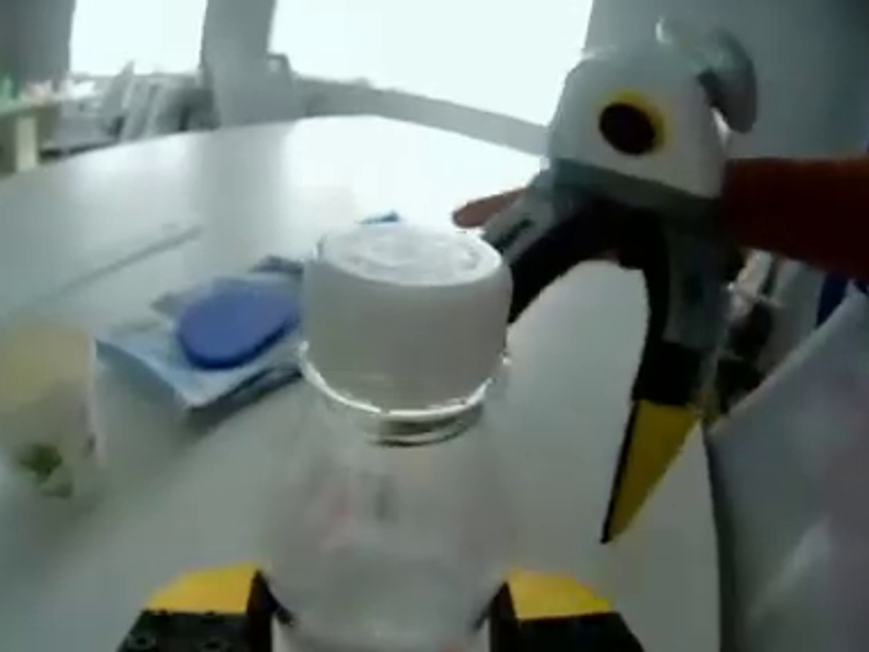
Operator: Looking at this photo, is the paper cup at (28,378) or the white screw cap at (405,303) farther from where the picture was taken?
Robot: Looks like the paper cup.
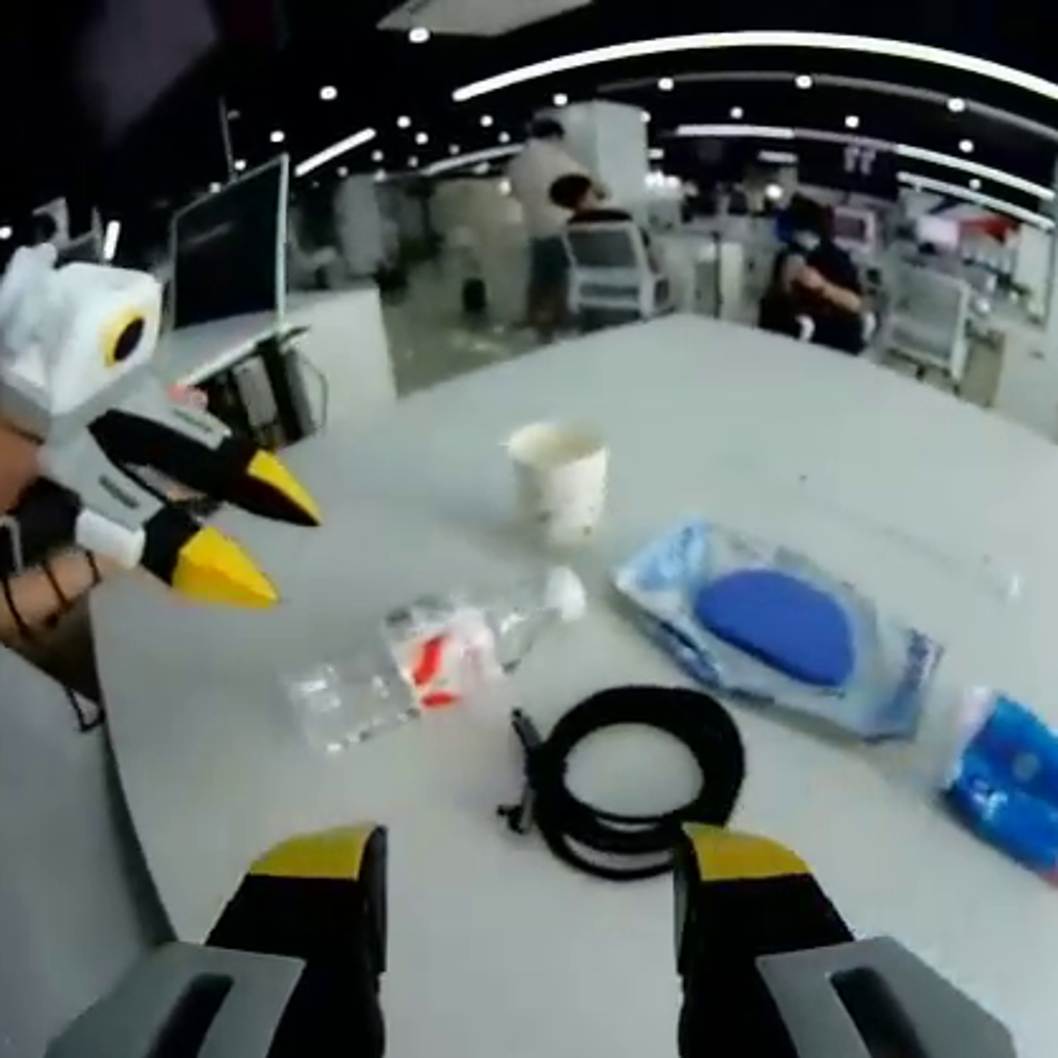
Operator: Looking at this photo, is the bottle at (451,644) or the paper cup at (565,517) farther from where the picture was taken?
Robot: Looks like the paper cup.
